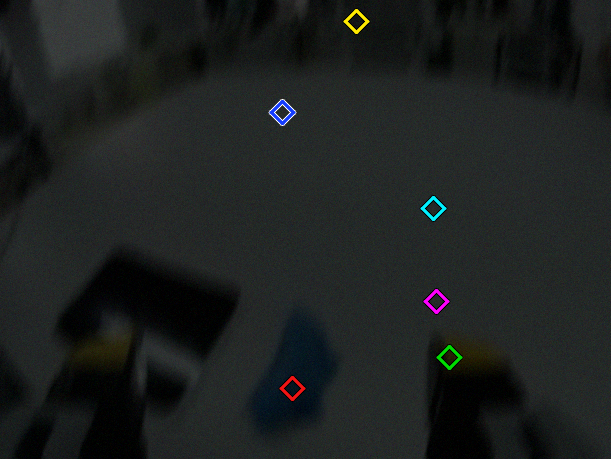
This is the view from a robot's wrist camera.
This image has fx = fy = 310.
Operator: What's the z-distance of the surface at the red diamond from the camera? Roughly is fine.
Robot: approx. 23 centimetres
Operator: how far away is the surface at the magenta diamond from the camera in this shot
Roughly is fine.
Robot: approx. 31 centimetres
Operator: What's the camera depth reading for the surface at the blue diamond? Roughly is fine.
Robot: approx. 74 centimetres
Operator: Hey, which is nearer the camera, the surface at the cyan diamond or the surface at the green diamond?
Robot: the surface at the green diamond
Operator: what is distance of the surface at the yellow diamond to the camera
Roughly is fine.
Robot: approx. 167 centimetres
